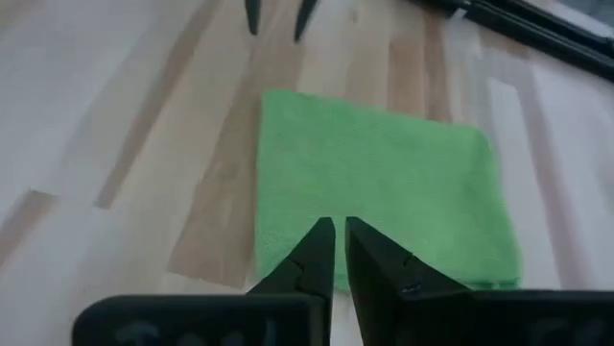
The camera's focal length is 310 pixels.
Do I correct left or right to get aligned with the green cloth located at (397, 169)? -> Right.
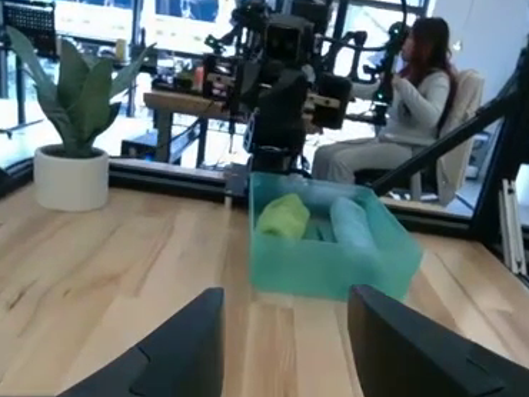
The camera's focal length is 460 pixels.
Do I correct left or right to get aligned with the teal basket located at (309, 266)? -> Right.
